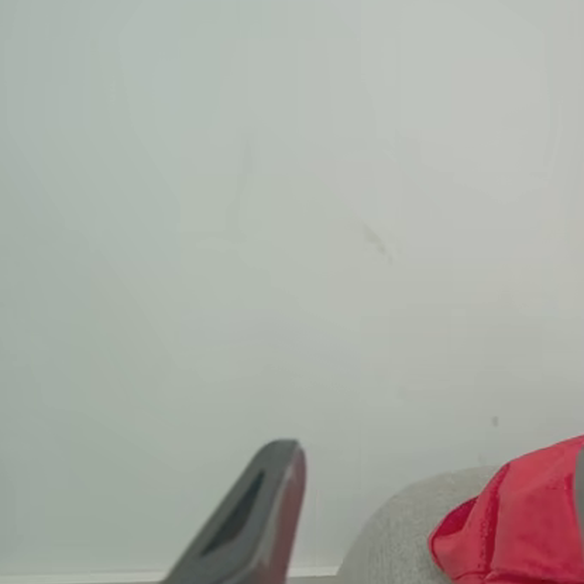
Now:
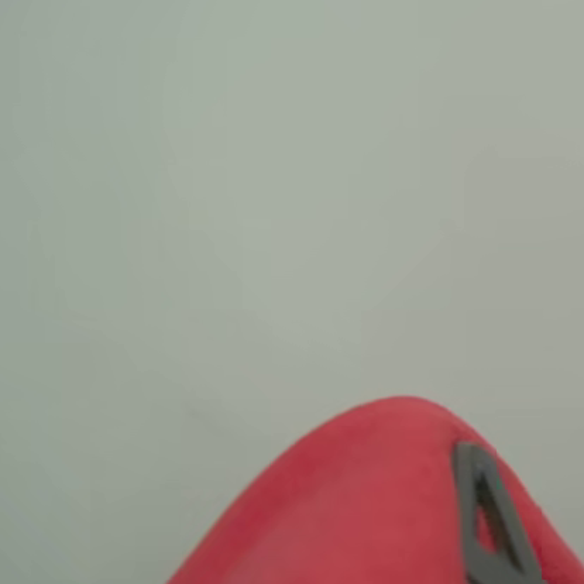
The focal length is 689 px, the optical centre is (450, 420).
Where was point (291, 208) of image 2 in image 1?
out of view
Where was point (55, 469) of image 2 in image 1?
[205, 284]
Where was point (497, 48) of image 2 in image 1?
out of view
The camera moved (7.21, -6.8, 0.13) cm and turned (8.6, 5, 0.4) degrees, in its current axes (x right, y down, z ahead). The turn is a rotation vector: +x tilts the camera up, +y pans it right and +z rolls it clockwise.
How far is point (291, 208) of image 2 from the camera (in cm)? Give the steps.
Same point in image 1: out of view, so can't triangulate
Depth: about 56.2 cm
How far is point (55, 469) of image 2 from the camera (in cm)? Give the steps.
Same point in image 1: (205, 284)
Lens distortion: small
With the camera's turn undone = (205, 284) rotated by (-8.6, -5, -0.4) degrees = (139, 388)
Disparity in x = 139 - 55 = 84 px
Pixels from centre = 139 - 450 = -311 px
Depth = (focal length * move right - pixels from centre * move ahead) / disparity = (689 * 7.21 - (-311) * 0.13) / 84 = (4967.69 - (-40.43)) / 84 = 5008.12 / 84 = 59.6 cm
